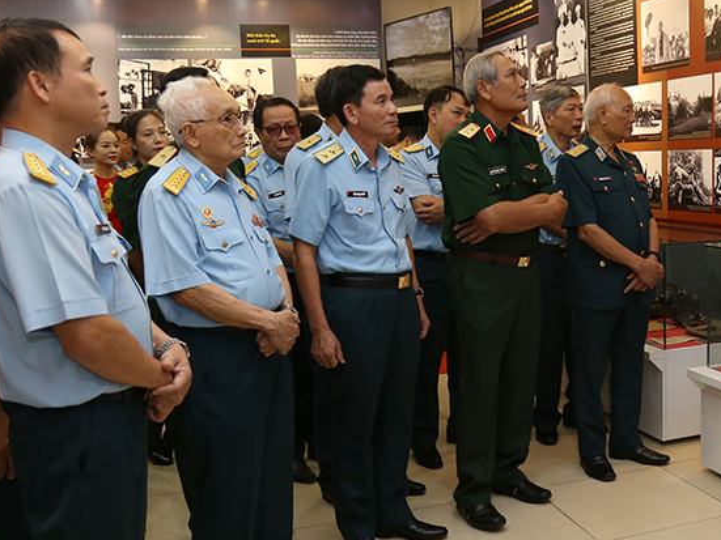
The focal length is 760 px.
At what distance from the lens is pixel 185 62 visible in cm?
912

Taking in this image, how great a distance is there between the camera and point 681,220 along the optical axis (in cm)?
506

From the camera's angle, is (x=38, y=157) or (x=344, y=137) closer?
(x=38, y=157)

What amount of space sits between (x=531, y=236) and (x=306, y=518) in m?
1.55

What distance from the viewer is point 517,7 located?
7.58 m

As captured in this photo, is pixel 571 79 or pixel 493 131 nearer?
pixel 493 131

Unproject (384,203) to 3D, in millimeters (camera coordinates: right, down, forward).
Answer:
(88, -243, 2806)

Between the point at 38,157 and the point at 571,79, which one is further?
the point at 571,79

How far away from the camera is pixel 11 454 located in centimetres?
174

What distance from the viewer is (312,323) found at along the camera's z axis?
8.91 feet

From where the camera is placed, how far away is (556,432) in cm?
411

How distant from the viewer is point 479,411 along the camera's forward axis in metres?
3.08

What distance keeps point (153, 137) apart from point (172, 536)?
6.94 feet

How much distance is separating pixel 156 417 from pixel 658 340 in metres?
2.98

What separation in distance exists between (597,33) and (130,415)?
5.44 m

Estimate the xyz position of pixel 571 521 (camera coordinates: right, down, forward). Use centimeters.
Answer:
(87, 104, 308)

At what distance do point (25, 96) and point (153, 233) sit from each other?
2.13ft

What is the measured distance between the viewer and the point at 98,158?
528cm

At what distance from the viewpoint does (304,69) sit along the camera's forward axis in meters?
9.45

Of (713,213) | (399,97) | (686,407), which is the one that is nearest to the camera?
(686,407)

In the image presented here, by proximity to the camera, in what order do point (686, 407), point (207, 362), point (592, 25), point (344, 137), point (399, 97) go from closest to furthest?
point (207, 362), point (344, 137), point (686, 407), point (592, 25), point (399, 97)

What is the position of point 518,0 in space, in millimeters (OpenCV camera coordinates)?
(1556, -2637, 7540)

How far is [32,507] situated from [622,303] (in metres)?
2.75
